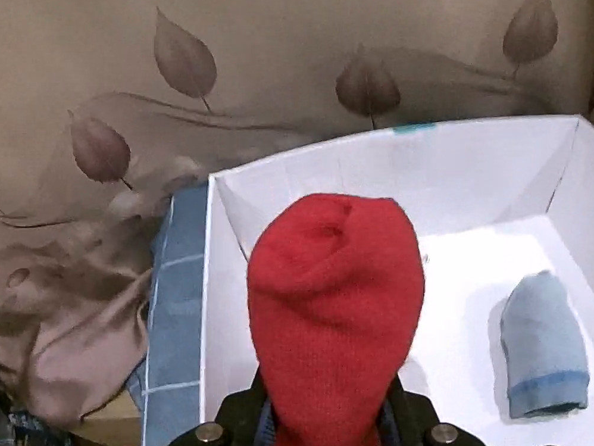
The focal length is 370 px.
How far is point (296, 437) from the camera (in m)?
0.096
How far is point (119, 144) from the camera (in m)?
0.319
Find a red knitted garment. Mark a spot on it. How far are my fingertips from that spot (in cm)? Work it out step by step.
Where the fingertips would meet: pixel (325, 359), depth ≈ 13.1 cm
Red knitted garment: pixel (336, 274), depth ≈ 8.6 cm
Ahead = object depth − fingertip depth = 8.6 − 13.1 = -4.5 cm
Right of the fingertips ≈ 0.3 cm
Down from the fingertips ≈ -3.2 cm
Straight-line distance = √(ahead² + right² + down²) = √((-4.5)² + 0.3² + (-3.2)²) = 5.5 cm
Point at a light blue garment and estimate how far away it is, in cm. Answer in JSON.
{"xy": [547, 370], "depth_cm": 18.0}
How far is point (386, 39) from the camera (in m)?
0.240
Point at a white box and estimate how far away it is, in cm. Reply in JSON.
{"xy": [505, 199], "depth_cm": 28.3}
